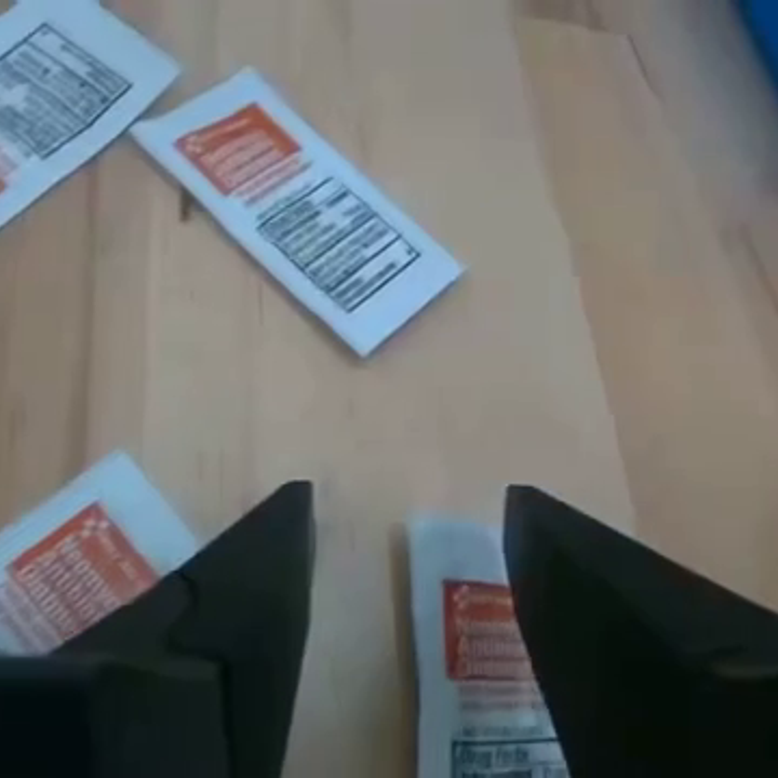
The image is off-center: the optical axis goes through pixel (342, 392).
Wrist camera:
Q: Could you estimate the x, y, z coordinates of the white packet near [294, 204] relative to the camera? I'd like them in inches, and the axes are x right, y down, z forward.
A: (-0.4, -1.4, 5.4)
